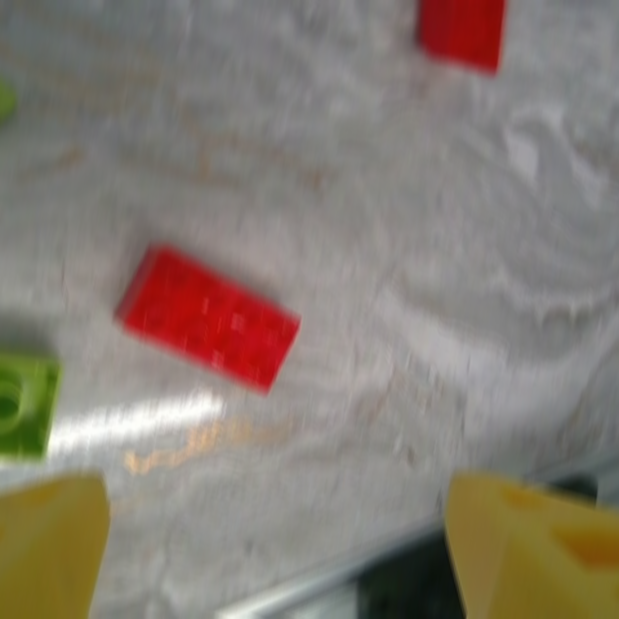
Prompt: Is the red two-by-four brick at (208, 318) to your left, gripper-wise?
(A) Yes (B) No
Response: A

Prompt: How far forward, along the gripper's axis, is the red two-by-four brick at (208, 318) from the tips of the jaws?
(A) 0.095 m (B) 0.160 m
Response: A

